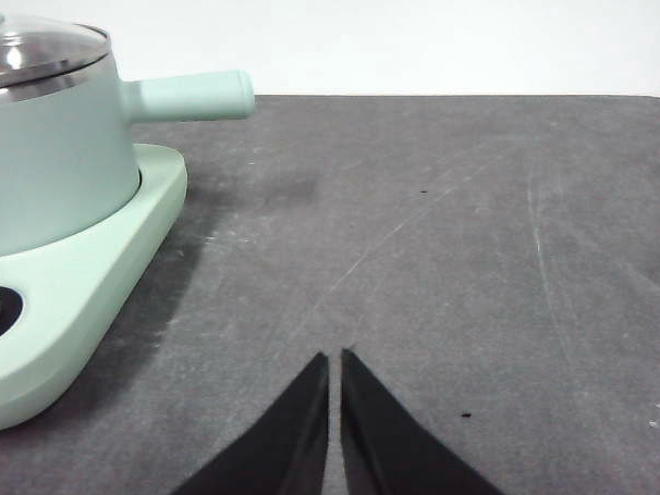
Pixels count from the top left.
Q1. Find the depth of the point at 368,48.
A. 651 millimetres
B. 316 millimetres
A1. A.

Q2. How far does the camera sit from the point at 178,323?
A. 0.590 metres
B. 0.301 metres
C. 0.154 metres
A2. B.

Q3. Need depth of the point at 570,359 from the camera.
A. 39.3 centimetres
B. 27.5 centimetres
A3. B.

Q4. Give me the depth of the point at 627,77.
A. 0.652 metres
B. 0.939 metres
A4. A.

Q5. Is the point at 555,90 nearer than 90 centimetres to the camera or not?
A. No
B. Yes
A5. B.

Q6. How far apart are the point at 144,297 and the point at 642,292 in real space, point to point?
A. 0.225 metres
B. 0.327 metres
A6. B.

